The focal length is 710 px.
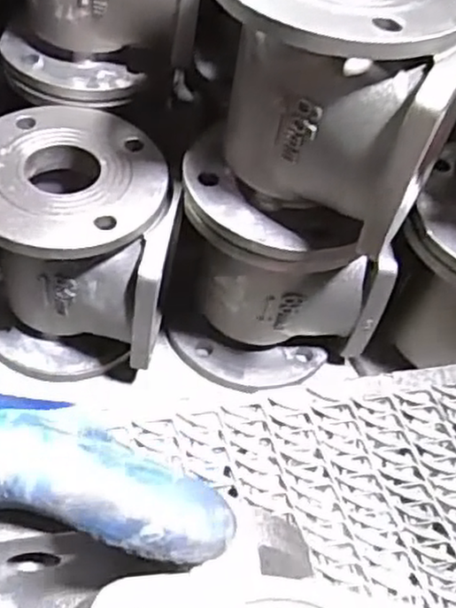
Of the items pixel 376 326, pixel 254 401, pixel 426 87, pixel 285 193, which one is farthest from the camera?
pixel 376 326

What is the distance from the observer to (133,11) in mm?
600

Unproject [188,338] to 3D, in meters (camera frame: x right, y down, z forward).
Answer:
(-0.041, 0.034, 0.722)

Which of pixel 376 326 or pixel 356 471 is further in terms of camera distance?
pixel 376 326

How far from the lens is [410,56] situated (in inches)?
16.57

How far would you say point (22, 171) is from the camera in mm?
583

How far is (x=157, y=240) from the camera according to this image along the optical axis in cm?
58.1

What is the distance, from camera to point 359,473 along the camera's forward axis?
1.510 ft

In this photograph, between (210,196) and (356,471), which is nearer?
(356,471)

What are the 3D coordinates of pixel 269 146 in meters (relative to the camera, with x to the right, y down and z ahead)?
(0.030, -0.115, 0.513)

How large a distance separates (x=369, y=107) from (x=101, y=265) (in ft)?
0.84

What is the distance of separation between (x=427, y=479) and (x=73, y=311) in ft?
1.04

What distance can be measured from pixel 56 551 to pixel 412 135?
322 millimetres

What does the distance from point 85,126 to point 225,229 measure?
0.18 metres

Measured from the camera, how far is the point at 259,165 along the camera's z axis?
1.753 feet

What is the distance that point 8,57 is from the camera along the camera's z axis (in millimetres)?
650

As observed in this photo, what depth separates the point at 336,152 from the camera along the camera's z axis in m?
0.48

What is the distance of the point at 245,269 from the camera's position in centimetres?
62.9

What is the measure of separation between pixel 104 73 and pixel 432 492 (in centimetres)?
45.7

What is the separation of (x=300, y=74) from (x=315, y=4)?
0.05m

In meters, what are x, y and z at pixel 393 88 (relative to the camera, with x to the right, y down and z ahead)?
(0.103, -0.134, 0.442)

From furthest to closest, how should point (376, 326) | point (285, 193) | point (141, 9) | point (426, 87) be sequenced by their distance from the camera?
point (376, 326)
point (141, 9)
point (285, 193)
point (426, 87)

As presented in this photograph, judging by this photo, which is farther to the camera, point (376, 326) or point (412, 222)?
point (376, 326)
